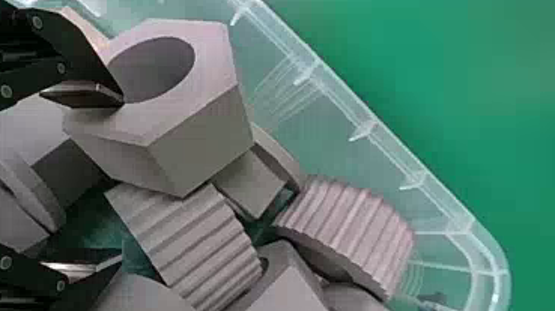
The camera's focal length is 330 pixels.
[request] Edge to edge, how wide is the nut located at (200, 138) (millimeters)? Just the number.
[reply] 95
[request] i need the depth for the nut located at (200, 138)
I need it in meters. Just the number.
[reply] 0.157
